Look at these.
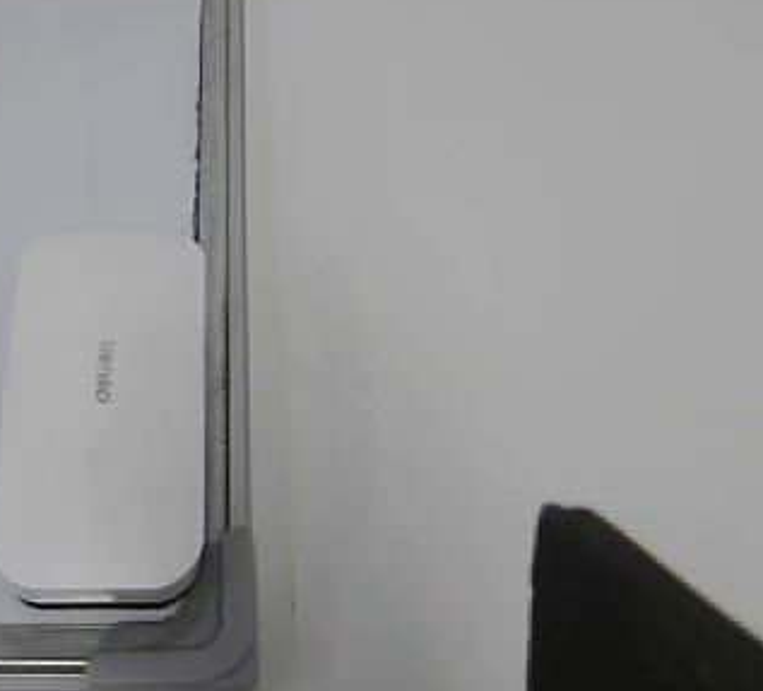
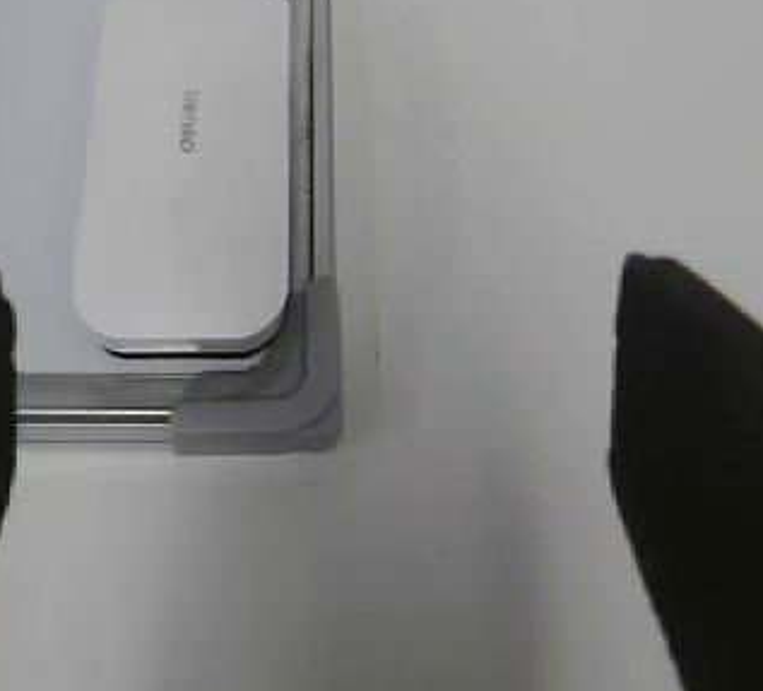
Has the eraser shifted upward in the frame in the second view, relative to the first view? yes
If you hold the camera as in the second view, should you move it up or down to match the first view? up
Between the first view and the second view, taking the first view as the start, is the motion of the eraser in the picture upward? yes
